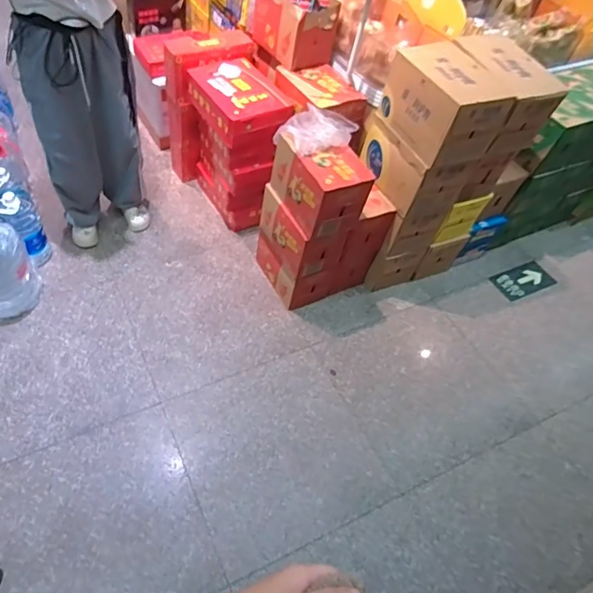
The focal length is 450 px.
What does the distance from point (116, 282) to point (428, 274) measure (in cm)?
139.6

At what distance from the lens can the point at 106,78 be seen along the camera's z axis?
4.874 ft

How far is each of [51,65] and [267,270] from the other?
109.0 centimetres

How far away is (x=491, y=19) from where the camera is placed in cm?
201.7

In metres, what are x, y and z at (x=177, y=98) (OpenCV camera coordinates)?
(-0.539, -0.882, 1.947)

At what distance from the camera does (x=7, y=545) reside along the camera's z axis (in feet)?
4.054

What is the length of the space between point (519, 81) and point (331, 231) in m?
0.724

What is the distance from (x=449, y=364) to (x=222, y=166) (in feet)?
4.062

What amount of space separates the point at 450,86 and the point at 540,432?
1.274 m

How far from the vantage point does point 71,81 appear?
141.8cm

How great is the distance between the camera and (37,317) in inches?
66.22

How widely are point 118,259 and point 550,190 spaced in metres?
1.991

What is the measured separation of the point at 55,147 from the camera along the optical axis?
1541 mm

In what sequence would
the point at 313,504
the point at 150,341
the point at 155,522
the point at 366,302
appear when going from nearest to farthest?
the point at 155,522 → the point at 313,504 → the point at 150,341 → the point at 366,302

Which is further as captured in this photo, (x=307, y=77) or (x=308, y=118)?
(x=307, y=77)

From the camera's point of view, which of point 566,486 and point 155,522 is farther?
point 566,486

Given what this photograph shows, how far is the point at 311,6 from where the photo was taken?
68.53 inches

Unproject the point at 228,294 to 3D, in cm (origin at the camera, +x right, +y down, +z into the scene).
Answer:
(-30.2, -1.0, 190.7)

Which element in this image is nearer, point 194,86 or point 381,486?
point 381,486

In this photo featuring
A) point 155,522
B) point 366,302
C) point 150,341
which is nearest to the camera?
point 155,522

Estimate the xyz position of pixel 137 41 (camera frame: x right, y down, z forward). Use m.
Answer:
(-0.841, -1.328, 2.249)

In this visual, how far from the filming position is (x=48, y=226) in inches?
78.01

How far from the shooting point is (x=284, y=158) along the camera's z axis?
155.2 cm
